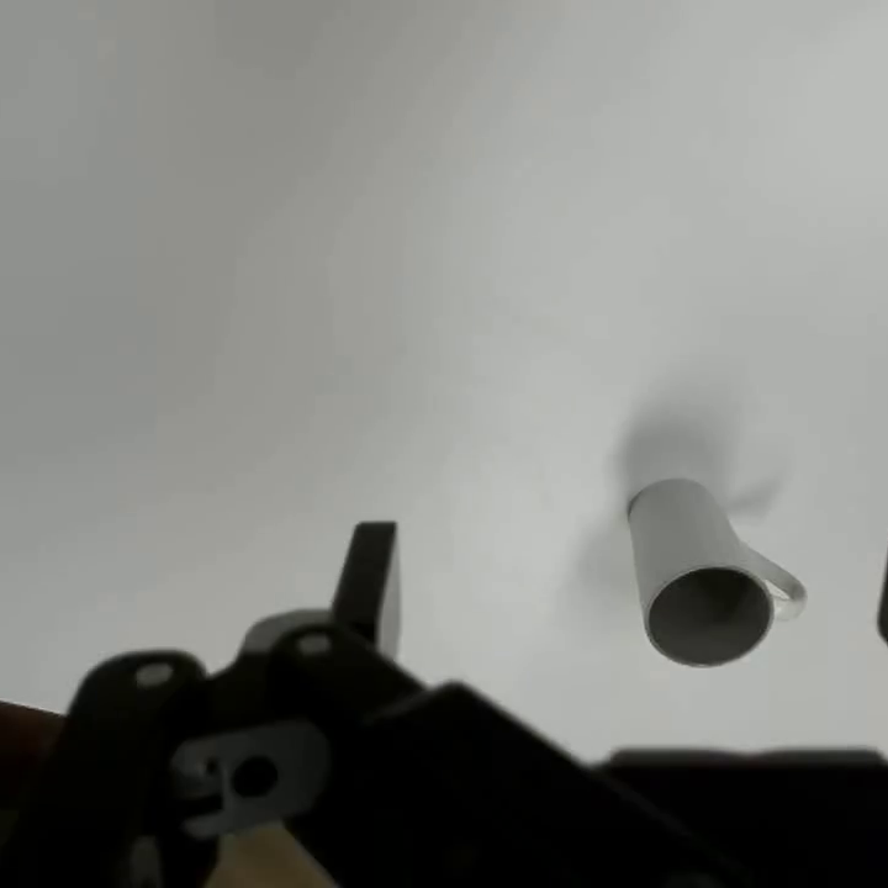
How much is the width of the mug (cm)? Roughly is fine. Answer in JSON.

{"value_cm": 9}

The mug: how long (cm)? Roughly is fine. Answer in JSON.

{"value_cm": 13}

